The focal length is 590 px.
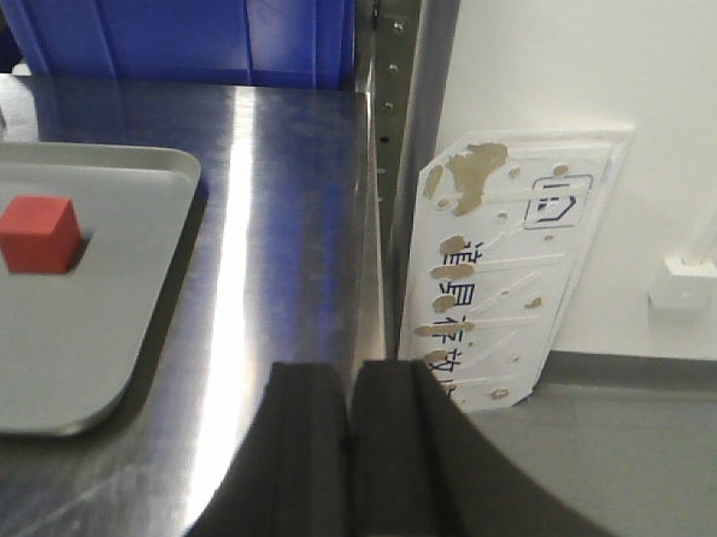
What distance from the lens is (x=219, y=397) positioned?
1.028ft

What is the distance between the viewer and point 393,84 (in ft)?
2.335

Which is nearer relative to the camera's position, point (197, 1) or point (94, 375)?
point (94, 375)

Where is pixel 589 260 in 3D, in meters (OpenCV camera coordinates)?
(0.397, -0.014, 1.037)

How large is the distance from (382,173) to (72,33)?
0.424 meters

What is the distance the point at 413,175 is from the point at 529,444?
2.137 ft

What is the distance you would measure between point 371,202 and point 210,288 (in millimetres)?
140

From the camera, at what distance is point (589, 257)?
40.67 inches

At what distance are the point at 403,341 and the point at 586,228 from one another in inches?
14.44

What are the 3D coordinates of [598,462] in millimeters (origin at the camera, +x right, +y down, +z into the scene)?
(465, 378, 1196)

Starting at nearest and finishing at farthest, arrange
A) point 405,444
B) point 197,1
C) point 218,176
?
point 405,444 → point 218,176 → point 197,1

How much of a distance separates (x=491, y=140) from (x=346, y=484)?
810mm

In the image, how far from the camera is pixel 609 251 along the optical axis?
102.3 centimetres

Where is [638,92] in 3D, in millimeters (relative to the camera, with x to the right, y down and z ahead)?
(380, -241, 815)

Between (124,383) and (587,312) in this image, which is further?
(587,312)

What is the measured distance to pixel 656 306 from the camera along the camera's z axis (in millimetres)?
1090

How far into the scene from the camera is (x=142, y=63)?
0.562m

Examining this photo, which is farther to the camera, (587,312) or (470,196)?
(587,312)

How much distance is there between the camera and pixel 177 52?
0.554 meters

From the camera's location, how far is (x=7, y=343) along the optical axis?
326 mm

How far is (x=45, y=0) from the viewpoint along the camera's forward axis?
0.513m

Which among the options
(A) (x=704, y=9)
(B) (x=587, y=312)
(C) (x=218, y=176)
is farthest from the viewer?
(B) (x=587, y=312)

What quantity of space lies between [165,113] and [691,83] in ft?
2.268
